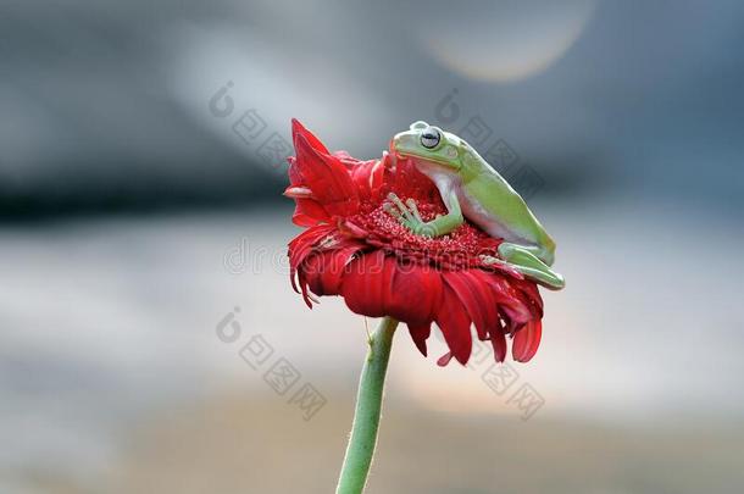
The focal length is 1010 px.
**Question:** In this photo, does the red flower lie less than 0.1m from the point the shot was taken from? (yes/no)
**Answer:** No

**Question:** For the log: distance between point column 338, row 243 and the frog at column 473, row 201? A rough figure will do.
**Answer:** Straight line: 0.05m.

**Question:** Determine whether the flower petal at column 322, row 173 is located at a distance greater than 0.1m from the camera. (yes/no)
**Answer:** Yes

